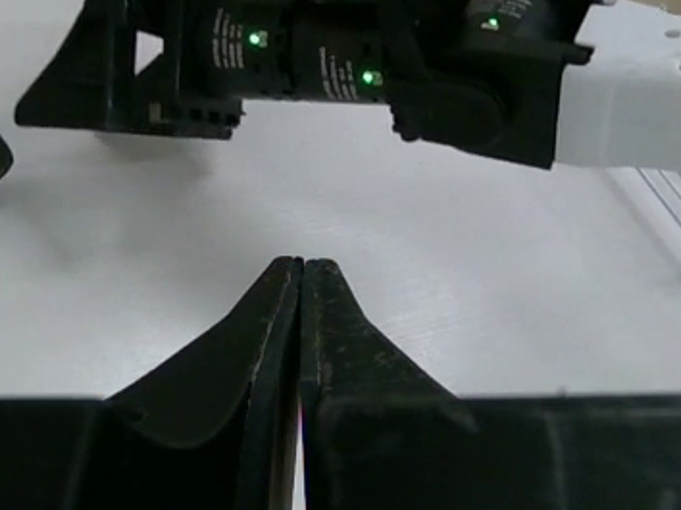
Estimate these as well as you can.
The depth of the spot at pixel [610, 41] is 30.3 centimetres.
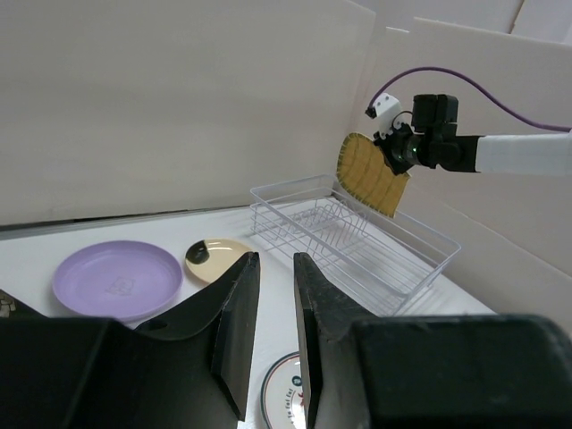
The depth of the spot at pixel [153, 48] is 65.5 centimetres.
